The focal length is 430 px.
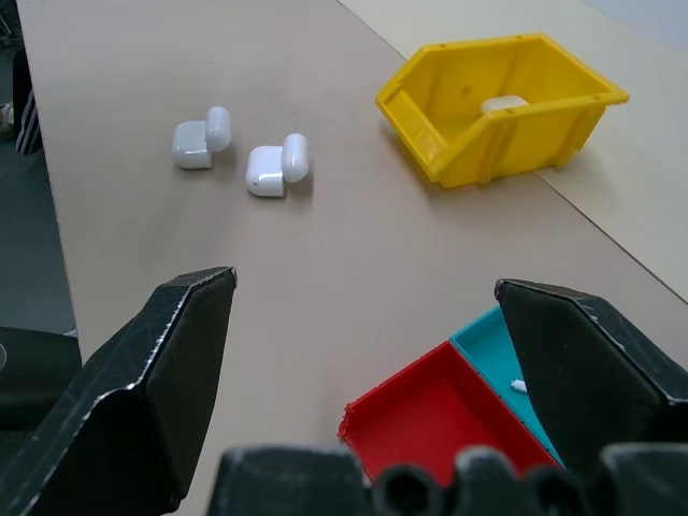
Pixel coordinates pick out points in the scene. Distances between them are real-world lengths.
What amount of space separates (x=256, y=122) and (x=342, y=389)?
27.5 cm

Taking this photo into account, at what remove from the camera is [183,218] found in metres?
0.321

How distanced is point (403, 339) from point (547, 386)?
0.183m

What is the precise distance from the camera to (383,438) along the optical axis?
22.0 cm

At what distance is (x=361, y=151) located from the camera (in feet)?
1.253

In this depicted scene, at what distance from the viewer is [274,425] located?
220mm

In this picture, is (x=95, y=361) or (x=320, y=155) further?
(x=320, y=155)

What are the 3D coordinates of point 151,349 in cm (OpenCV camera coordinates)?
(-2.7, 1.3, 6.1)

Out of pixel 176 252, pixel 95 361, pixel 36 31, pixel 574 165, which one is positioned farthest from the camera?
pixel 36 31

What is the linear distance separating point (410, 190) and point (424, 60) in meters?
0.124

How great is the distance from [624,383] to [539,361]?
0.84 inches

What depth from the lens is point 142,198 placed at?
33.3 centimetres

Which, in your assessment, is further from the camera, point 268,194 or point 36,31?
point 36,31

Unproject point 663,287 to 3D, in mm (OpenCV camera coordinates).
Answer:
(229, 21, 295)

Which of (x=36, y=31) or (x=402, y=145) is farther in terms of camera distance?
(x=36, y=31)

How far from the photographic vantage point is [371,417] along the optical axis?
22.6 cm

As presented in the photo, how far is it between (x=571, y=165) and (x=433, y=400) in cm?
26.7

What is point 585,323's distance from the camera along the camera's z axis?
0.070 m

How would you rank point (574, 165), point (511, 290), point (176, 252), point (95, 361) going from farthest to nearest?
1. point (574, 165)
2. point (176, 252)
3. point (511, 290)
4. point (95, 361)

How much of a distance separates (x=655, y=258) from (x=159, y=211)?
0.375 metres

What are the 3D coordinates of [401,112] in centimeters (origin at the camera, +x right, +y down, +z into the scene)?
(5.5, -12.7, 37.0)

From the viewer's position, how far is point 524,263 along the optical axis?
0.304m

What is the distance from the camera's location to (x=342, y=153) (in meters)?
0.379
